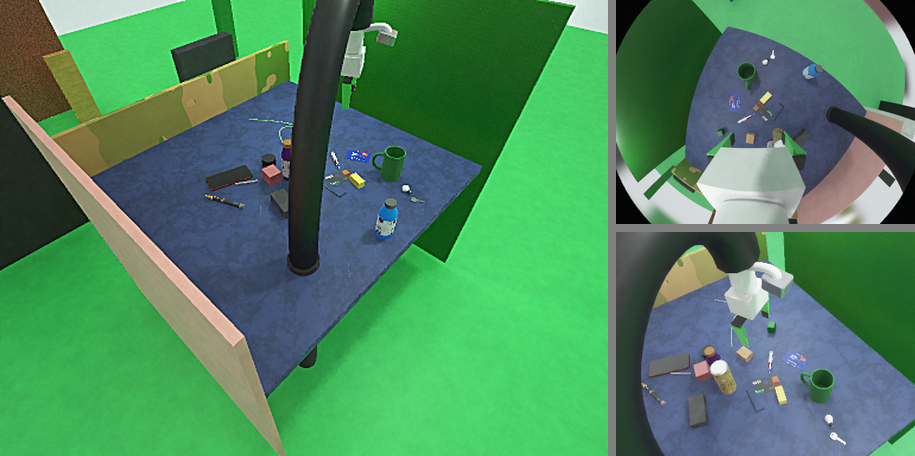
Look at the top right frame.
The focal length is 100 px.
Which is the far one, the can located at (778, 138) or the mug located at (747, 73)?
Comparing the mug located at (747, 73) and the can located at (778, 138), the more distant object is the mug.
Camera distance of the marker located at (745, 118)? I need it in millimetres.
From the lens, the marker located at (745, 118) is about 452 mm away.
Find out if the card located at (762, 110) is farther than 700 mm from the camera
nope
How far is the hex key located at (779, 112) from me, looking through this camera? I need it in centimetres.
The depth of the hex key located at (779, 112) is 45.3 cm.
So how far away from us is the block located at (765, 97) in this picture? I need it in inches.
Along the camera's viewing axis, the block located at (765, 97) is 16.6 in out.
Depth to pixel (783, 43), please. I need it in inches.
The range from the camera to pixel (783, 43) is 39.4 in.
